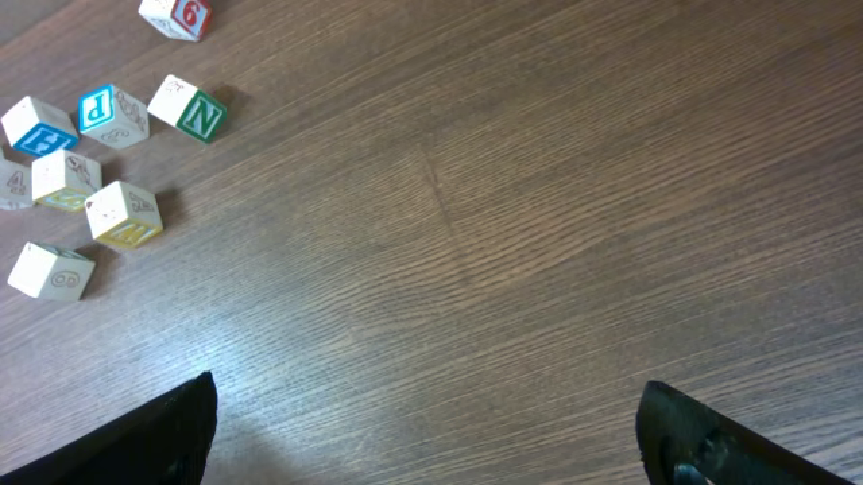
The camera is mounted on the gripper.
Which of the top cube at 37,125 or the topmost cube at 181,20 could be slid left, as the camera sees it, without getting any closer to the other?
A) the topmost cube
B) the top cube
B

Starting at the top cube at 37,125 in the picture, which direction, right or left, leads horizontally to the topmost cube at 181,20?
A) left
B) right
B

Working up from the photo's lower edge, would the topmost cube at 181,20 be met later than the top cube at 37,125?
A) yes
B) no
A

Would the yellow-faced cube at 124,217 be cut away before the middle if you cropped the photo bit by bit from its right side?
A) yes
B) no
B

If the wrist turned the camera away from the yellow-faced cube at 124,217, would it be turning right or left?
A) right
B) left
A

